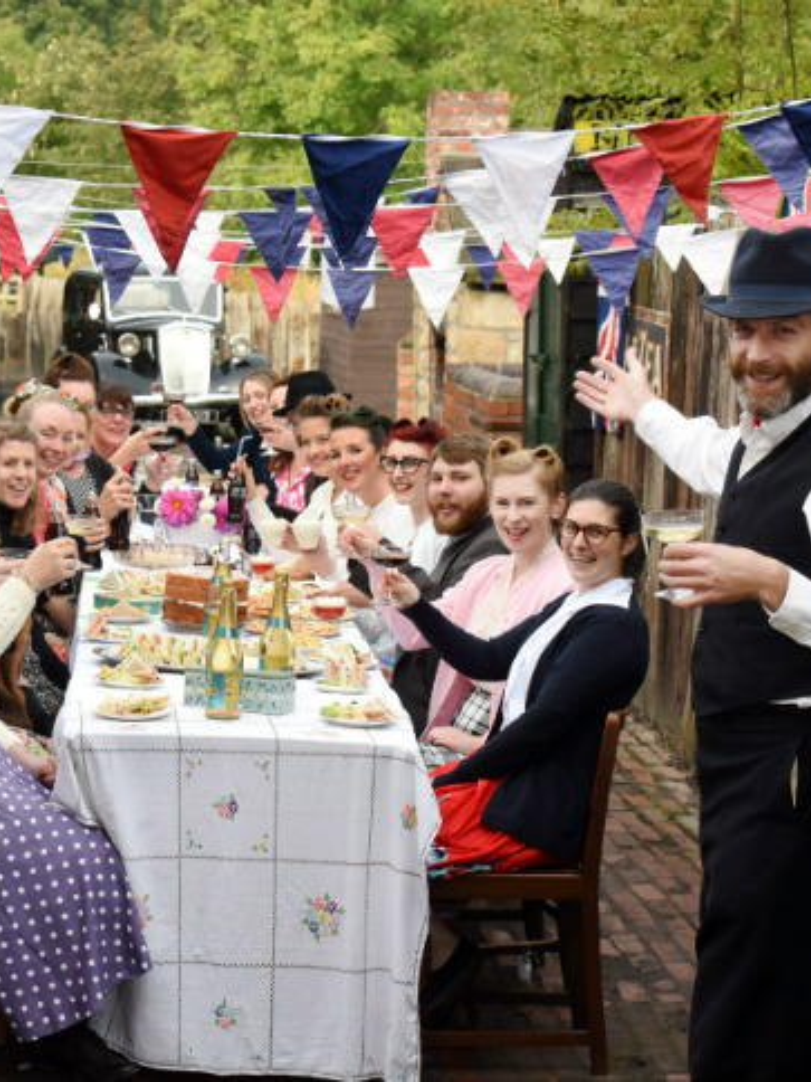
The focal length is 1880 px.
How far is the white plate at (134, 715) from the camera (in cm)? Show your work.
Opposite edges: (96, 715), (169, 715)
Real span ≈ 19.8 cm
Span in the image = 169 − 96 = 73 px
Distance = focal length × real span ÷ span in the image = 1880 × 19.8 ÷ 73 = 509.9 cm
